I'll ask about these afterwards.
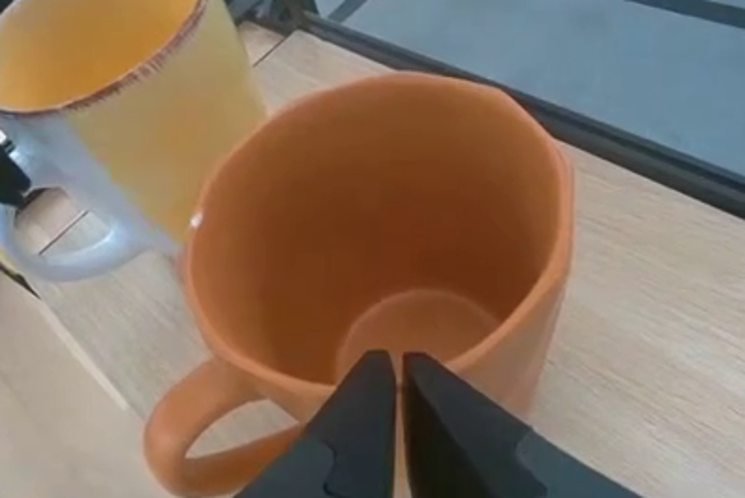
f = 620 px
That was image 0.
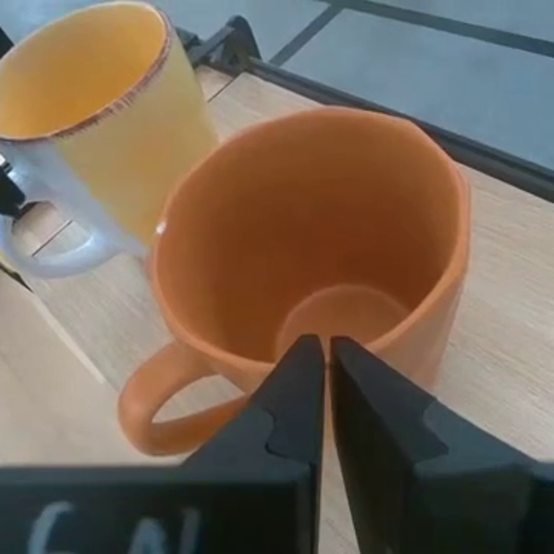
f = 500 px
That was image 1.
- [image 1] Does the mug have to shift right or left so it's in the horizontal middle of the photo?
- right
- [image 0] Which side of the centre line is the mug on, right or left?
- left
